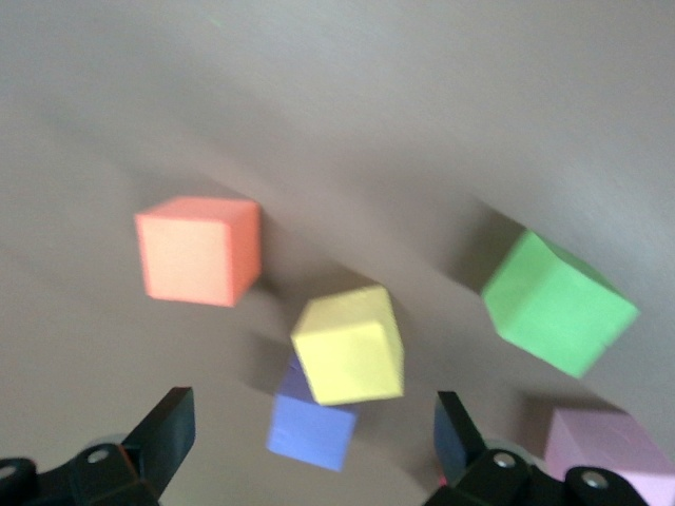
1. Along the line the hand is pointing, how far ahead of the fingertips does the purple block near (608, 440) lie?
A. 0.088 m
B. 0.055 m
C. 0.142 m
C.
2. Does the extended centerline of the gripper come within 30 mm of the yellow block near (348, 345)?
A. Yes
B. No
A.
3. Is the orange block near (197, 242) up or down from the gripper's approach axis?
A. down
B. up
B.
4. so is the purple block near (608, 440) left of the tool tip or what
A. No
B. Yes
A.
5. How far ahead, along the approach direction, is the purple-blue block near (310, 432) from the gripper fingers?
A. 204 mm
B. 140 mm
B.
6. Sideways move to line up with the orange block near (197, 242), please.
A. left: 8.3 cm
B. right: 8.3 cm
A.
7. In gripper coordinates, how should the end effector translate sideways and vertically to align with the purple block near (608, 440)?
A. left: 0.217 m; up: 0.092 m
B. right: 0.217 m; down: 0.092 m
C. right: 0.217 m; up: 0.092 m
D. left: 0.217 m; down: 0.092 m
B.
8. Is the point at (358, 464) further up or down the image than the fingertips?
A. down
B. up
A.
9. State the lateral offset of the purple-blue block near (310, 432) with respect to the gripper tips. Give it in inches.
Left: 0.5 in
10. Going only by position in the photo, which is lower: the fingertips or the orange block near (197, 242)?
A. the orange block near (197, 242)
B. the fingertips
B.
